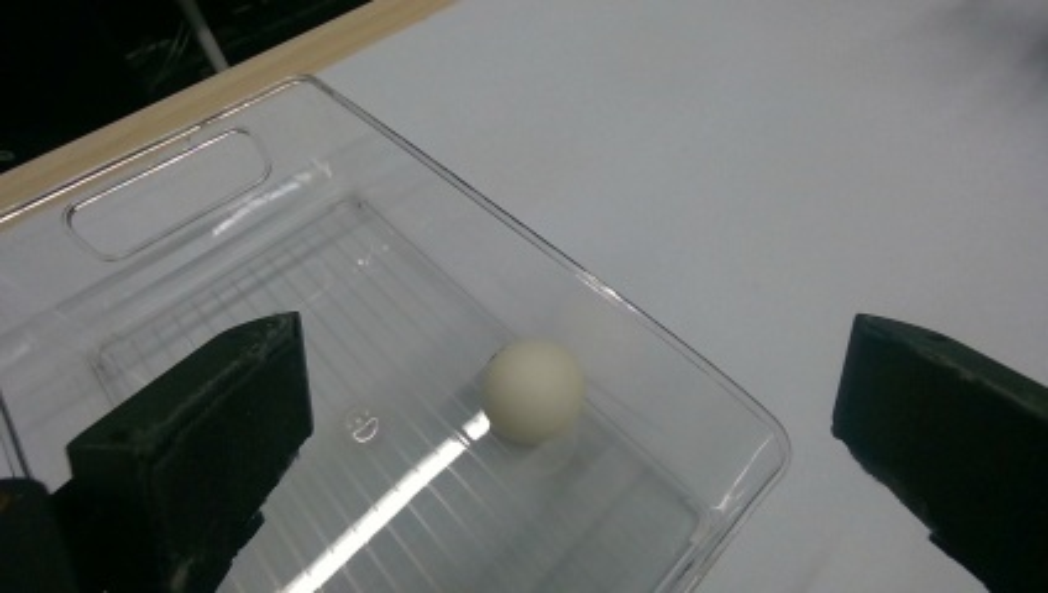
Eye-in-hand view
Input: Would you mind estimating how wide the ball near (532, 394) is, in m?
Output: approx. 0.041 m
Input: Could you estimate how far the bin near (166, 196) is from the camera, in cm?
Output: approx. 32.1 cm
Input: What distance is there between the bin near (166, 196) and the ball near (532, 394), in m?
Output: approx. 0.265 m
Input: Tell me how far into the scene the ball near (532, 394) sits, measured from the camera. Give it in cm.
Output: approx. 20.6 cm
